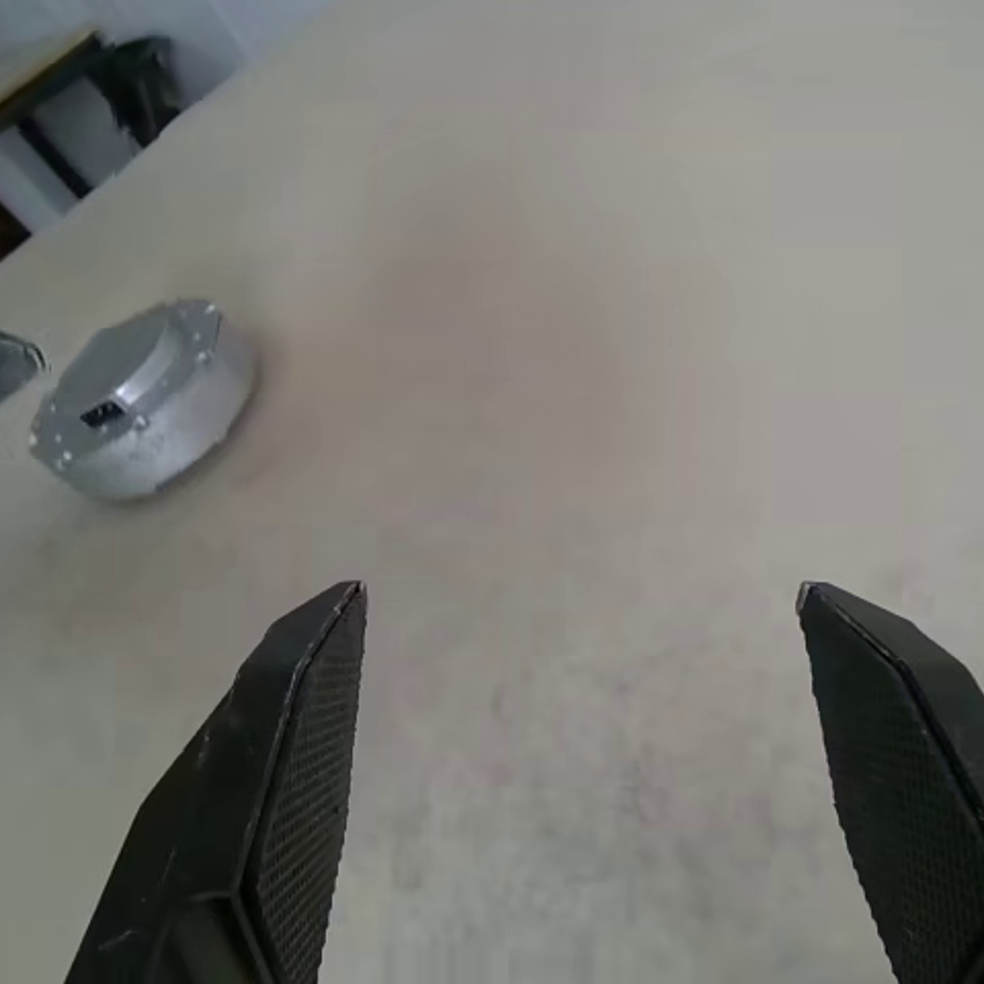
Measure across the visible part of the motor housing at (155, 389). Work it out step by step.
Actual span ≈ 8.4 cm
Edges: (66, 479), (227, 319)
Span in the image = √((227 − 66)² + (479 − 319)²) = 227 px
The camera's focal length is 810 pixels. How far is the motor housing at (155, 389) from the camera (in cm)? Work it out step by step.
Distance = focal length × actual span / span in the image = 810 × 8.4 / 227 = 30.0 cm
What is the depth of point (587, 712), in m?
0.179
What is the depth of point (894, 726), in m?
0.078
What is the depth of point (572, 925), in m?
0.153
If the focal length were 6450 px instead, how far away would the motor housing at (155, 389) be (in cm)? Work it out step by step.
Distance = focal length × actual span / span in the image = 6450 × 8.4 / 227 = 238.7 cm
